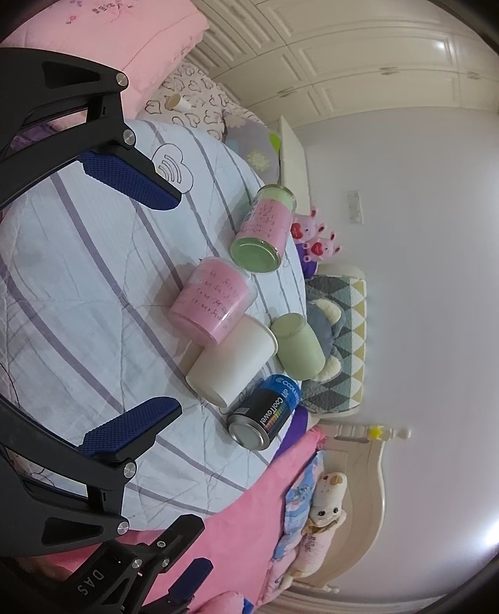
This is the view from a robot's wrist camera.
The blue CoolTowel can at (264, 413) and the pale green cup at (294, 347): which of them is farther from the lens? the pale green cup
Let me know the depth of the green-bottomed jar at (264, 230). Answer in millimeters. 276 mm
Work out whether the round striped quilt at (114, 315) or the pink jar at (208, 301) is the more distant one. the pink jar
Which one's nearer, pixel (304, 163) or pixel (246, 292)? pixel (246, 292)
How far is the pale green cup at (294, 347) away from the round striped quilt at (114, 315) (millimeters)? 277 mm
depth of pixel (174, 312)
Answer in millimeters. 195 mm
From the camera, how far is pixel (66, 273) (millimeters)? 133 mm
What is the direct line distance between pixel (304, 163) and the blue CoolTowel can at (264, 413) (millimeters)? 1692 mm
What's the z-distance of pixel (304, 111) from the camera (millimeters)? 1392 mm
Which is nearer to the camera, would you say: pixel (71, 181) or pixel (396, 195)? pixel (71, 181)
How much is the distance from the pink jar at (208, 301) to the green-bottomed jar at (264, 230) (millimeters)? 127 mm
